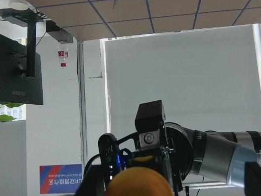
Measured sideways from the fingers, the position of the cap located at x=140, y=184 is 2.1 centimeters to the left.
